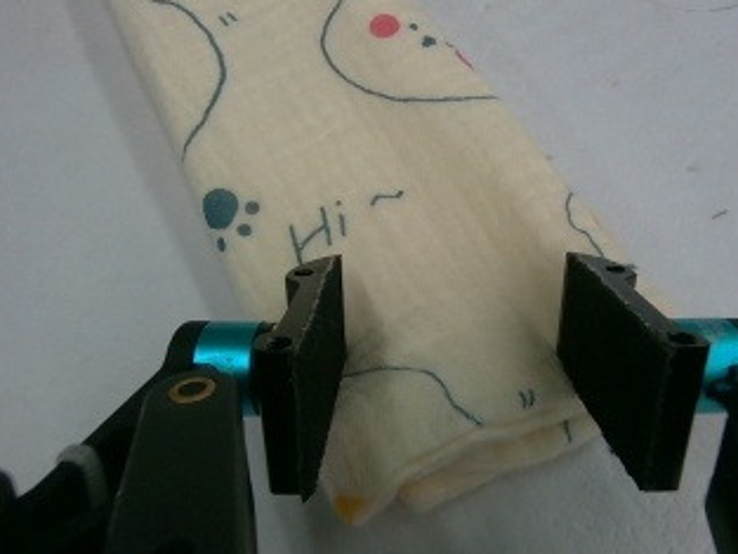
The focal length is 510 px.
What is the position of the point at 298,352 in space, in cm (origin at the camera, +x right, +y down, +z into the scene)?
(-0.9, 1.0, 6.8)

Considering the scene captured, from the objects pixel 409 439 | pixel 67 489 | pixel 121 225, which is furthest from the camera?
pixel 121 225

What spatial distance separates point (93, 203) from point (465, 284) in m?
0.101

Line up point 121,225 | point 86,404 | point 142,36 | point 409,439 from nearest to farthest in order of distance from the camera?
point 409,439 → point 86,404 → point 121,225 → point 142,36

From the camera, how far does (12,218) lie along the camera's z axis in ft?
0.456

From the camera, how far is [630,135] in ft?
0.438

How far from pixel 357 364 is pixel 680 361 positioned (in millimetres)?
54

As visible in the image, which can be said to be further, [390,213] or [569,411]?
[390,213]

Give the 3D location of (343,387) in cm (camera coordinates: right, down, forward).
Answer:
(-0.5, 2.0, 9.4)

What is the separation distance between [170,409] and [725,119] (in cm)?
15.2

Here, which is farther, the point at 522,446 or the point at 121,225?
the point at 121,225

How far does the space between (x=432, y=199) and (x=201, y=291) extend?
5.7cm

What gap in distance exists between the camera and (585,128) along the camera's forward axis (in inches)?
5.35

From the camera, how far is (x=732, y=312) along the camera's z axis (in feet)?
0.355

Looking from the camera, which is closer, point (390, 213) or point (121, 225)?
point (390, 213)

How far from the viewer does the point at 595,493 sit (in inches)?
3.71

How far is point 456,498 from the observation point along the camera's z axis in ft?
0.293

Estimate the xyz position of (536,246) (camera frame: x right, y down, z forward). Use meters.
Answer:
(0.035, -0.006, 0.104)

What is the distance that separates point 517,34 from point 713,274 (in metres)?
0.092

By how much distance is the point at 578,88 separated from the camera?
0.143 m

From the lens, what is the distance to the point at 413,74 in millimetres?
141

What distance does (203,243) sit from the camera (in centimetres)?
12.5
